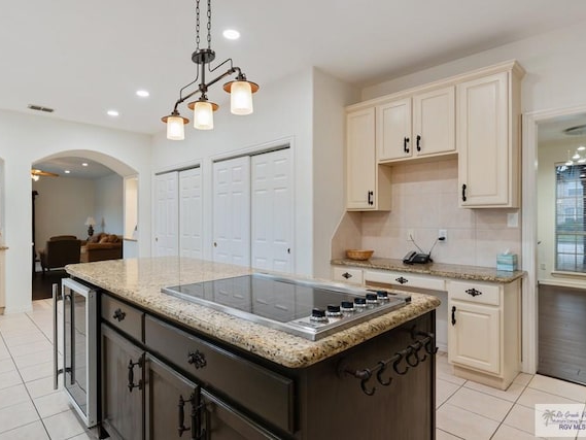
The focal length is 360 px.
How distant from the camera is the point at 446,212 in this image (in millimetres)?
3428

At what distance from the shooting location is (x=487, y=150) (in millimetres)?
2901

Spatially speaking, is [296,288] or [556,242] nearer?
[296,288]

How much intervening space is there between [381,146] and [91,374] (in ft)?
9.78

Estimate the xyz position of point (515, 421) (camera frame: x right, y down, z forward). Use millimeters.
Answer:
(1396, 1269, 2287)

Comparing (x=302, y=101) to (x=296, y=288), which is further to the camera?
(x=302, y=101)

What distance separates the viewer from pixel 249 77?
3714 millimetres

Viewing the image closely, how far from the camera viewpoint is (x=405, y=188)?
3702mm

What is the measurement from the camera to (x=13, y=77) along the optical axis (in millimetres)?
3571

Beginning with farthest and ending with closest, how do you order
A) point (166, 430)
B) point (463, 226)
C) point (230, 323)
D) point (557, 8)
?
1. point (463, 226)
2. point (557, 8)
3. point (166, 430)
4. point (230, 323)

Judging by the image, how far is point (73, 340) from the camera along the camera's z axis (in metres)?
2.21

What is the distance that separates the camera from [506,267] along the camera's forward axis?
2946mm

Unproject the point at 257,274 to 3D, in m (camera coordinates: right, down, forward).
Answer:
(-0.21, 0.33, 2.12)

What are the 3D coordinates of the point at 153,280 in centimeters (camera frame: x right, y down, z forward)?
(-74, 32, 188)

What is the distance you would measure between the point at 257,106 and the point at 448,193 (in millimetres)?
2215

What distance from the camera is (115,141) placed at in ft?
18.3

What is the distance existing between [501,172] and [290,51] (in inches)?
79.3

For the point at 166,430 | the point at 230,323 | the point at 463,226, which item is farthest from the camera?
the point at 463,226

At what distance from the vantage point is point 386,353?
129cm

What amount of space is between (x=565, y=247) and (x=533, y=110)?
4.90 metres

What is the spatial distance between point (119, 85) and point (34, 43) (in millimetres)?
962

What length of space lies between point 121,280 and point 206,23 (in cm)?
200

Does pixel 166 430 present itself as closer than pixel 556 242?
Yes
